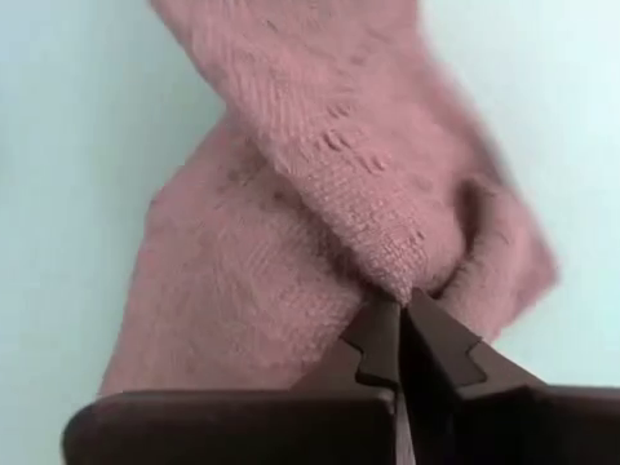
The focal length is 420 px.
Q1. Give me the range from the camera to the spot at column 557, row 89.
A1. 37.4 centimeters

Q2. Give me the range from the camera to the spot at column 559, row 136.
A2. 36.1 centimeters

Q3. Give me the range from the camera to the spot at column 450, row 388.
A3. 5.9 centimeters

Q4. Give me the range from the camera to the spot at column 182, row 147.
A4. 29.1 centimeters

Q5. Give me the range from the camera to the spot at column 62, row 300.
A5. 25.4 centimeters

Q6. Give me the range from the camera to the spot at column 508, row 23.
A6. 37.3 centimeters

